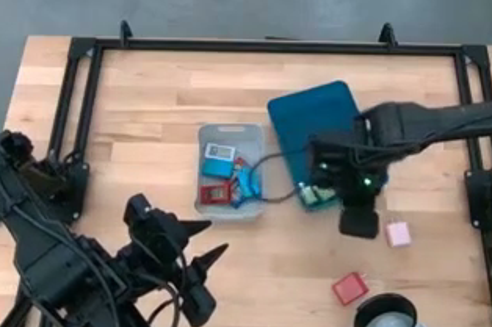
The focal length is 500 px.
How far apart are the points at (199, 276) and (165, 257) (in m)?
0.067
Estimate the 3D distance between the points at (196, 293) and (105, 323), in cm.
11.2
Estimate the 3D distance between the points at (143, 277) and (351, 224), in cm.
33.6
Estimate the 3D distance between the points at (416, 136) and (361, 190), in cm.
16.8
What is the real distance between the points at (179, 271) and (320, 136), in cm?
26.6
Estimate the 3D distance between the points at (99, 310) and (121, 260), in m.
0.074
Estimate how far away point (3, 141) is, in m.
0.634
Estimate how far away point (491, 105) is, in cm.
66.1
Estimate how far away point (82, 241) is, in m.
0.513
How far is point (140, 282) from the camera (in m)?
0.570
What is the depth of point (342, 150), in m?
0.724
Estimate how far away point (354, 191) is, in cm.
80.7
